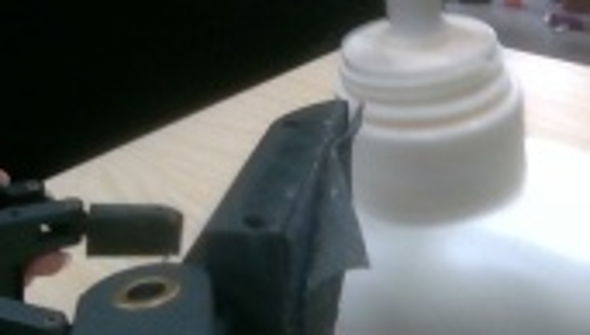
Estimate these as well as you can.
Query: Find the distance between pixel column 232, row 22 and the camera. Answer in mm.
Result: That's 1566 millimeters.
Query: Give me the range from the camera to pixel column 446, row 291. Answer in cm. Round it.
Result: Roughly 13 centimeters from the viewpoint.
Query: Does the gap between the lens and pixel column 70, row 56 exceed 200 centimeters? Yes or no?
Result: no
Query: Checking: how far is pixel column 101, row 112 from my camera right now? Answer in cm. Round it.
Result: Roughly 141 centimeters from the viewpoint.
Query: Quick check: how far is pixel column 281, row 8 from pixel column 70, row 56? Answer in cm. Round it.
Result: Estimated: 50 centimeters.
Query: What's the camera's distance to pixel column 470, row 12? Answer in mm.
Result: It's about 2560 millimeters away.
